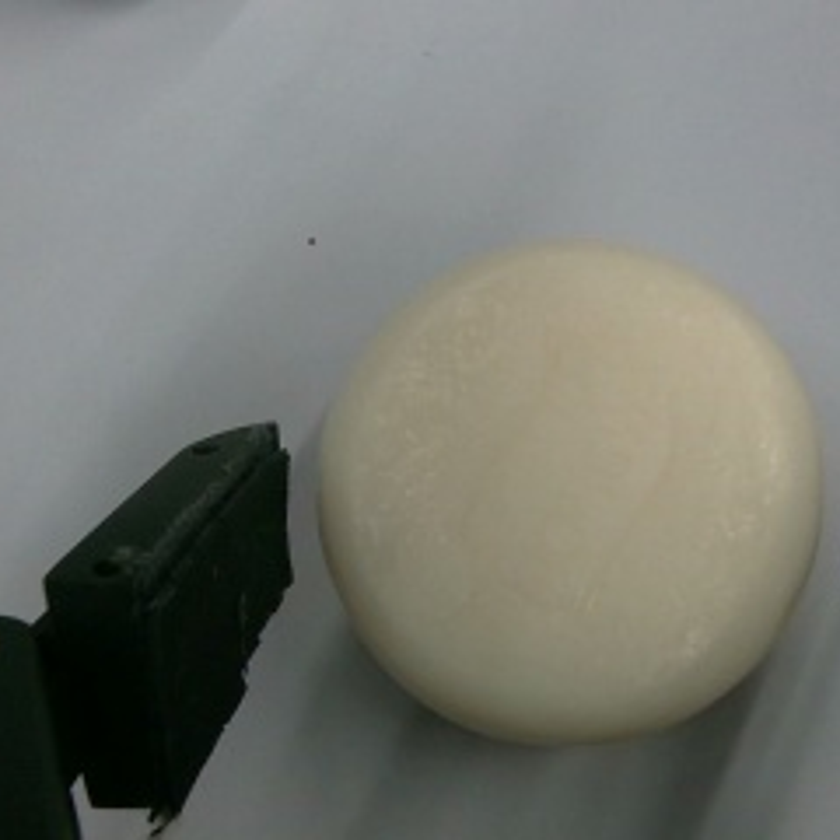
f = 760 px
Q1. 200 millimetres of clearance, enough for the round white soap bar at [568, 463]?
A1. Yes

